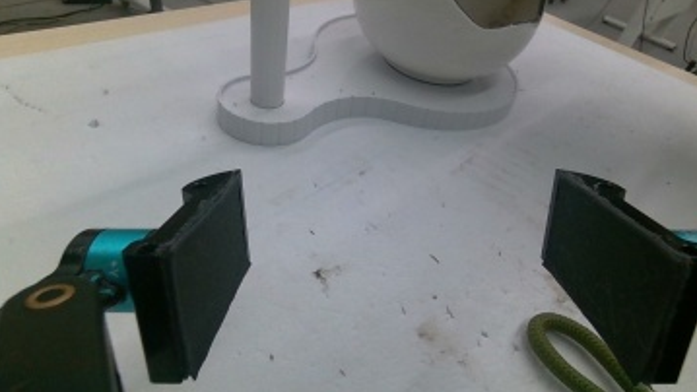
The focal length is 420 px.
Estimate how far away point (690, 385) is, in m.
0.177
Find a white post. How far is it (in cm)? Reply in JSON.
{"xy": [272, 14], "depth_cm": 21.6}
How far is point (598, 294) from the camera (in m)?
0.086
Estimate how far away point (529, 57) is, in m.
0.425
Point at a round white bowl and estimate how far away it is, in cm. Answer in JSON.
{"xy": [418, 26], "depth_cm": 26.3}
